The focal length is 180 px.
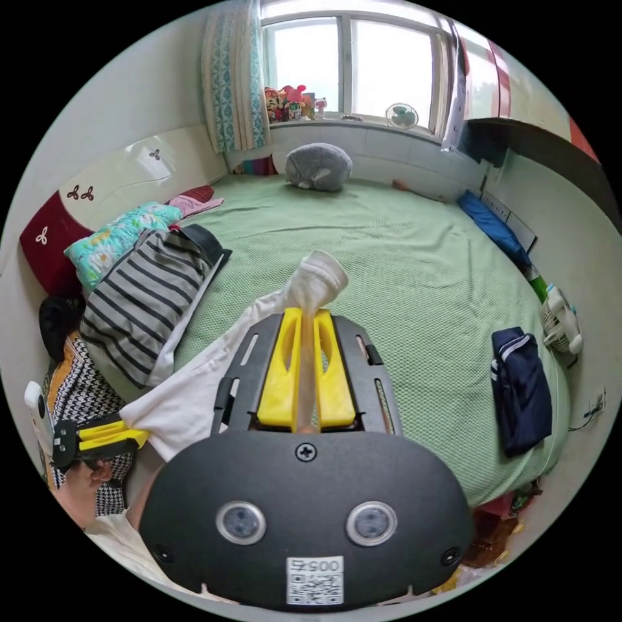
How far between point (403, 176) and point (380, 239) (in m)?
1.068

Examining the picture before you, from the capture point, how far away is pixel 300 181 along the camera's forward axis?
1.024m

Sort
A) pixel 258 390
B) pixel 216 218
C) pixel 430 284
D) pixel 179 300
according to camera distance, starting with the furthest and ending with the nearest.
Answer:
pixel 216 218, pixel 430 284, pixel 179 300, pixel 258 390

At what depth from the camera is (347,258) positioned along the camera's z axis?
54.5 cm

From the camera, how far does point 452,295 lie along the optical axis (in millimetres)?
443

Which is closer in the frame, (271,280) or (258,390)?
(258,390)

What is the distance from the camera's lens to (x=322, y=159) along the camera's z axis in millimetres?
847

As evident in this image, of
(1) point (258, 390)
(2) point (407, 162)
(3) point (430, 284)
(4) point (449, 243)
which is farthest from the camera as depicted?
(2) point (407, 162)

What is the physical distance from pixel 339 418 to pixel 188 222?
1.183 metres

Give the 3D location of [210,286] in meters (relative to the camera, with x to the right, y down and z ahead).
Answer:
(-0.317, -0.087, 0.501)

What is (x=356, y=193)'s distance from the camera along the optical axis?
100.8cm

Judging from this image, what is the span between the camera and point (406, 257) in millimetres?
551

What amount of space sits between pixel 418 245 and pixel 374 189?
79.2 centimetres

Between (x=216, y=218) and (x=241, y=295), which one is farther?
(x=216, y=218)

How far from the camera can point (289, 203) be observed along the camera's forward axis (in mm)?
887

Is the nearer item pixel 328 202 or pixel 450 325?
pixel 450 325

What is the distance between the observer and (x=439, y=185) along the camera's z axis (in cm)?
103.5

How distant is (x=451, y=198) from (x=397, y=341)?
62.46 inches

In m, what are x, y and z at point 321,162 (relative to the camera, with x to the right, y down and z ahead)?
(0.050, -0.911, 0.862)

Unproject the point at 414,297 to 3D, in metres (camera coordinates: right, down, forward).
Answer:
(0.275, -0.047, 0.443)

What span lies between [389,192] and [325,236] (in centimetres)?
88.3

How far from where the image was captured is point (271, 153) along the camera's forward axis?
46.76 inches
